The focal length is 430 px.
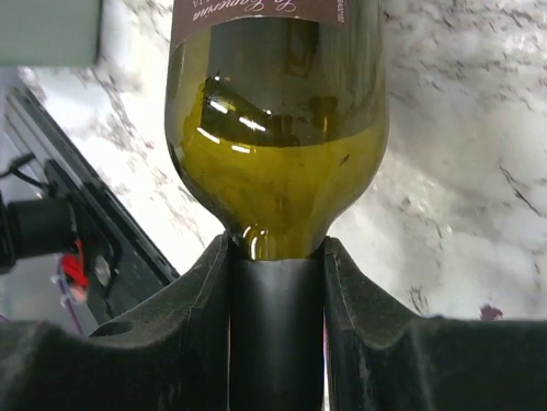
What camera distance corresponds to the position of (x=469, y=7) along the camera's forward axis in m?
0.170

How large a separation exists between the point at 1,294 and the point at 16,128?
29.5 centimetres

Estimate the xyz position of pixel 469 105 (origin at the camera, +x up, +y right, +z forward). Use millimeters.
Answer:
(42, 83, 175)

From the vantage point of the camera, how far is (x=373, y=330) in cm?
7.2

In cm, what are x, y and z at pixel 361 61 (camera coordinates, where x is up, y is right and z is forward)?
(4.3, 2.6, 12.5)

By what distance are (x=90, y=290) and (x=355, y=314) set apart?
0.468 meters

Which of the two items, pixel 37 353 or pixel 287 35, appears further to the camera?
pixel 287 35

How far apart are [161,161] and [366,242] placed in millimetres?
204

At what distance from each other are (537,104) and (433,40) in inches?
2.09

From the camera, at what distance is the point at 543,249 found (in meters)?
0.161

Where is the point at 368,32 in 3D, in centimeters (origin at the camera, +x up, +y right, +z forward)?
(5.4, 3.0, 13.0)

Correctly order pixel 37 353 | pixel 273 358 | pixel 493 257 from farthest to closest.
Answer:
1. pixel 493 257
2. pixel 273 358
3. pixel 37 353

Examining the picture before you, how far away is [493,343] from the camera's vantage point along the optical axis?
3.2cm

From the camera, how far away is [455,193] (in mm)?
184

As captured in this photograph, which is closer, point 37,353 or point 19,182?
point 37,353

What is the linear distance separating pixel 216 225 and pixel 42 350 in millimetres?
277

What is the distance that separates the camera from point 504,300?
0.174 metres

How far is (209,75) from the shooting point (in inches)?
4.73

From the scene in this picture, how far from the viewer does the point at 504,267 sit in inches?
6.78

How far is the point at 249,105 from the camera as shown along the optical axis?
115 mm

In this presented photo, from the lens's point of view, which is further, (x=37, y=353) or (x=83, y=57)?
(x=83, y=57)

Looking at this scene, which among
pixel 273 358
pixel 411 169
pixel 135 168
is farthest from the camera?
pixel 135 168

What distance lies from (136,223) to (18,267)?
1.312 ft
